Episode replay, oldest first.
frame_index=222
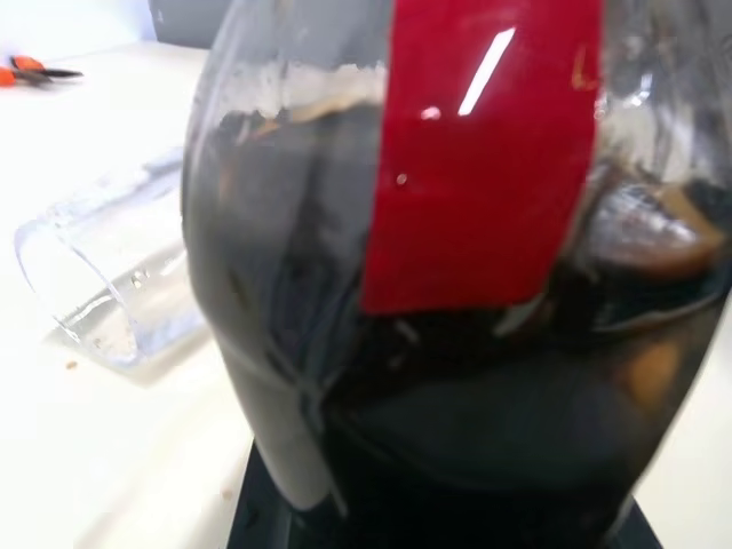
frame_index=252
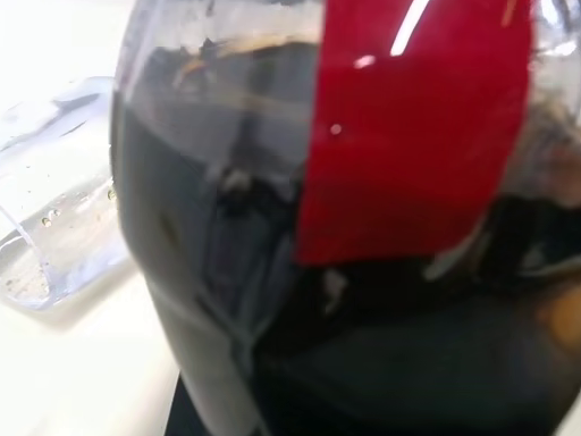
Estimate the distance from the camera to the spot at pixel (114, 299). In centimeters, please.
18.3 centimeters or so.
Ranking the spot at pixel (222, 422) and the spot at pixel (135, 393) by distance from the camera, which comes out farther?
Looks like the spot at pixel (135, 393).
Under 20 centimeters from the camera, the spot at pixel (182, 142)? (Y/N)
Y
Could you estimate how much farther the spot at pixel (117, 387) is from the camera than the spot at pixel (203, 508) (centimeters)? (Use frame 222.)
3.6 centimeters.
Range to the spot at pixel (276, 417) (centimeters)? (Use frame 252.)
It's 8.7 centimeters away.
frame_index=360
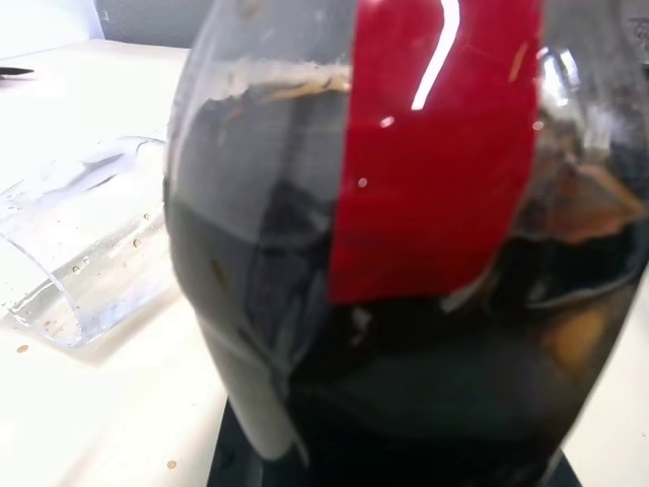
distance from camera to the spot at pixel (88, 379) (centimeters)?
Close to 16.0 centimeters.
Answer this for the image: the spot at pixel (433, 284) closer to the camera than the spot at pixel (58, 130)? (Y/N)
Y
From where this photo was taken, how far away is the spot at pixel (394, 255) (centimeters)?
8.9 centimeters.
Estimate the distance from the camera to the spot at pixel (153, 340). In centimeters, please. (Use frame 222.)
Estimated at 18.9 centimeters.
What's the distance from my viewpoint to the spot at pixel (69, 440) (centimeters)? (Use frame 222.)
Estimated at 15.4 centimeters.
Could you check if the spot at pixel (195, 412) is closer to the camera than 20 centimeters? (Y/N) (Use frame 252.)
Y
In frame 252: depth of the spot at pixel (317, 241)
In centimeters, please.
10.3 centimeters or so.
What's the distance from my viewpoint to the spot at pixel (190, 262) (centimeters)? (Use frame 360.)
Its depth is about 10.7 centimeters.
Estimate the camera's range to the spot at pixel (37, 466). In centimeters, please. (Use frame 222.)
Looks like 14.7 centimeters.
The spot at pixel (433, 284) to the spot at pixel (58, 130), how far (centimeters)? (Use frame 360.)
My estimate is 43.1 centimeters.
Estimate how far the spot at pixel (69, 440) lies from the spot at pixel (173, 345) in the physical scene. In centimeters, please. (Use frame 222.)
Roughly 5.0 centimeters in a straight line.
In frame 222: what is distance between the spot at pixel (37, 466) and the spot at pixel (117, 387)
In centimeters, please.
I get 3.5 centimeters.
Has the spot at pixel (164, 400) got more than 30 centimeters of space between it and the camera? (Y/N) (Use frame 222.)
N
